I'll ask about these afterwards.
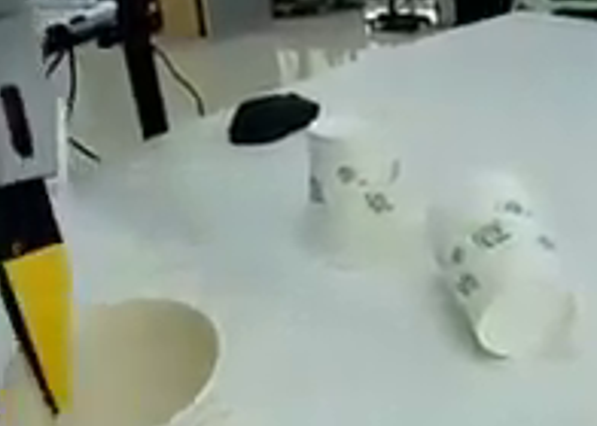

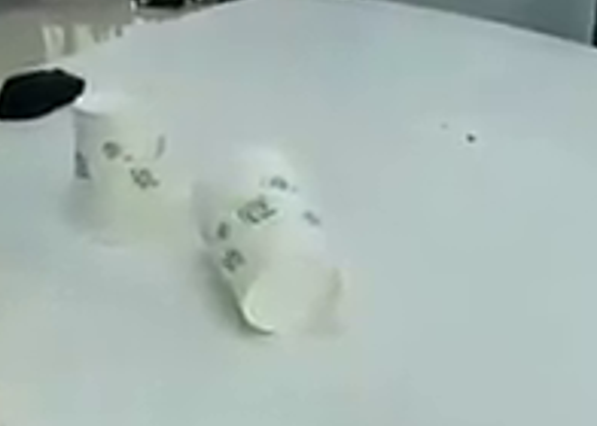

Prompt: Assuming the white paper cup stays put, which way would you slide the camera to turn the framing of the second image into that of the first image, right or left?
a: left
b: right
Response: a

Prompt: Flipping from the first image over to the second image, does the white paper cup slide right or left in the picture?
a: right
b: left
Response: b

